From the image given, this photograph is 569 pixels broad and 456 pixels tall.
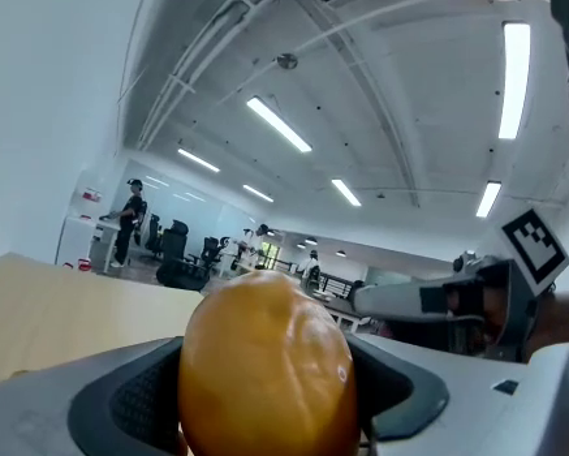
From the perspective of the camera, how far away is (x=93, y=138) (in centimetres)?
114.2

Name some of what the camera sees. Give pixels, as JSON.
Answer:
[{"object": "orange", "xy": [270, 384]}]

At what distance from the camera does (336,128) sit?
3.150m

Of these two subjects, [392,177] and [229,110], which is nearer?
[229,110]

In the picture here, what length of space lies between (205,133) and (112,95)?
3.627 meters

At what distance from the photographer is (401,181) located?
154.00 inches

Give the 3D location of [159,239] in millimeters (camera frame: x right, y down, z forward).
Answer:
(-2795, 222, 3881)

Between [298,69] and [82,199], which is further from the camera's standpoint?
[298,69]

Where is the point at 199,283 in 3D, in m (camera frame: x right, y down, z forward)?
(-1.090, 0.716, 2.329)

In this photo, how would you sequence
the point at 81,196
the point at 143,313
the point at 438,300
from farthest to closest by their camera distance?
the point at 81,196
the point at 143,313
the point at 438,300

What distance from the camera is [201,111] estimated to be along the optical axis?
3572 mm

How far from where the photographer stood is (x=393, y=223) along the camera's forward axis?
4589 mm

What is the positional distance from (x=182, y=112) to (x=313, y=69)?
3.067 meters

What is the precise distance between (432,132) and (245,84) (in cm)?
251.8

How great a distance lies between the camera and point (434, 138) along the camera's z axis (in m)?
2.408

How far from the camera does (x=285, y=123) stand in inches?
92.08

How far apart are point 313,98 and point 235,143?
2.607m

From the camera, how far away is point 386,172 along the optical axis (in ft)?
12.681
